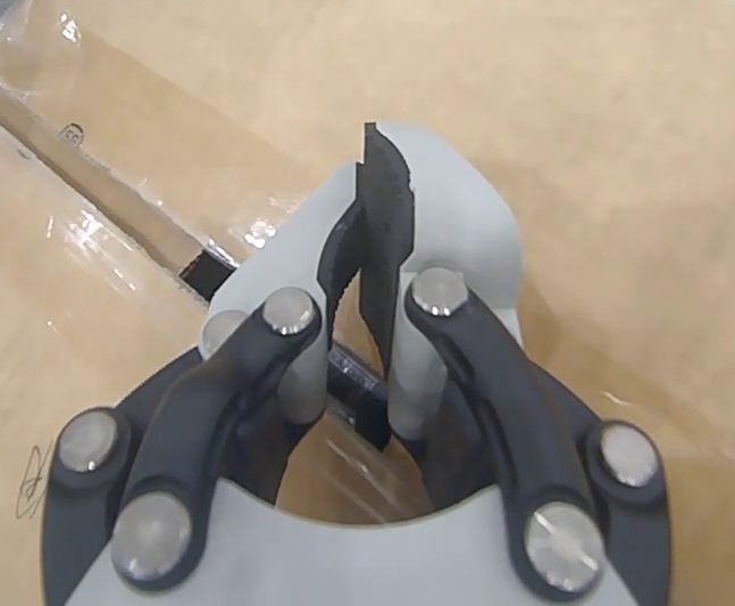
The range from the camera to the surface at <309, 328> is 0.084 metres.
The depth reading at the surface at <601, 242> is 0.110 metres.
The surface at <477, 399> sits 0.076 metres from the camera.
